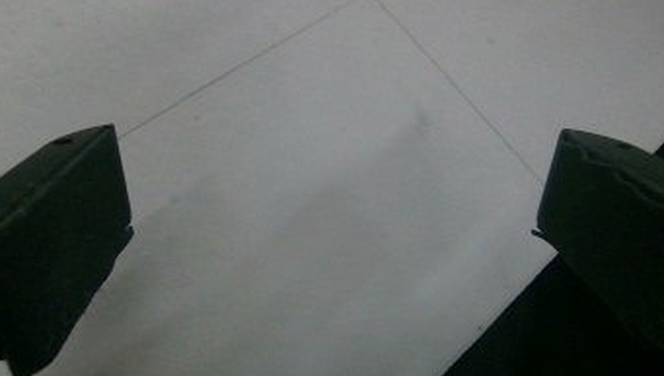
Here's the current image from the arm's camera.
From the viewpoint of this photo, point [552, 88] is 15.7 cm away.
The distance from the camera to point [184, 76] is 12.8 cm.
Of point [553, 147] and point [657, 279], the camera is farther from point [553, 147].
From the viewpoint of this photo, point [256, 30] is 13.8 cm away.
